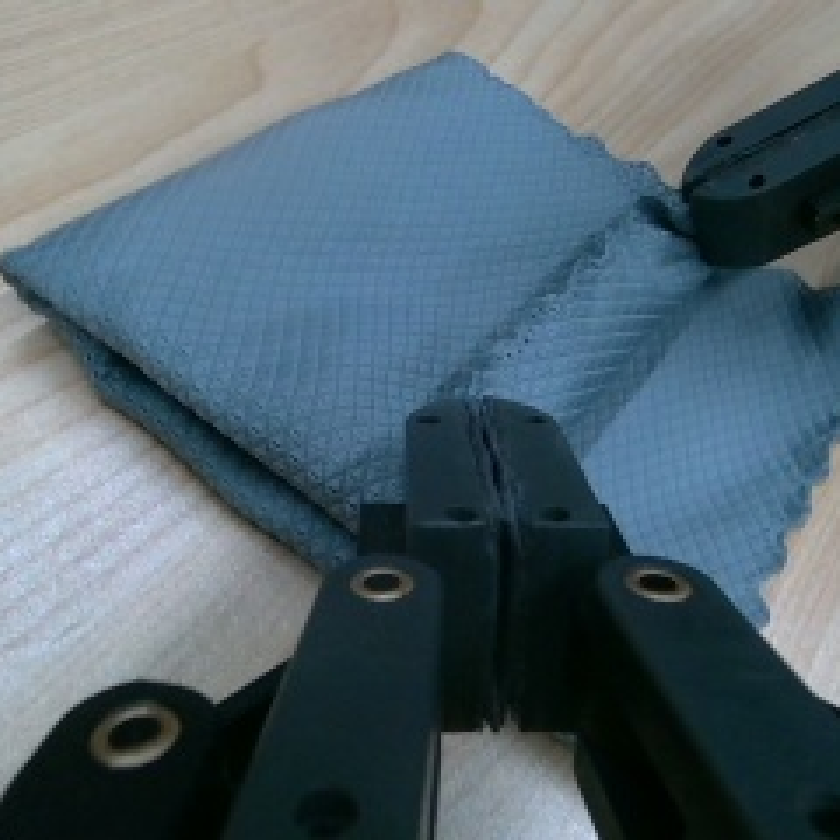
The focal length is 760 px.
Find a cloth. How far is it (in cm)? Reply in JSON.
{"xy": [358, 246], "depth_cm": 13.7}
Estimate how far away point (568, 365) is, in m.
0.126
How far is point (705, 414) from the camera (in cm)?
14.5
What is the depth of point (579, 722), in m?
0.077
